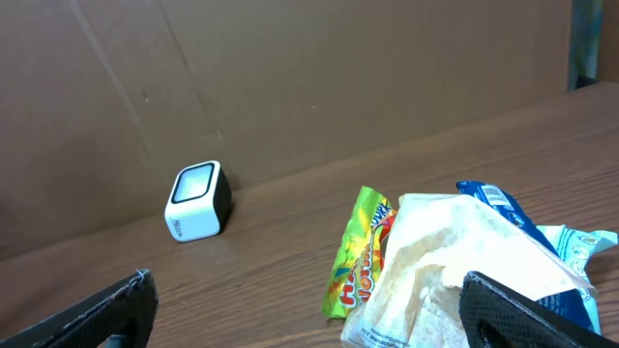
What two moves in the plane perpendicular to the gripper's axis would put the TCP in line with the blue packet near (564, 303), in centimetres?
right 15.2 and down 7.5
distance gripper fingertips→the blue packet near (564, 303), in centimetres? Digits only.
18.2
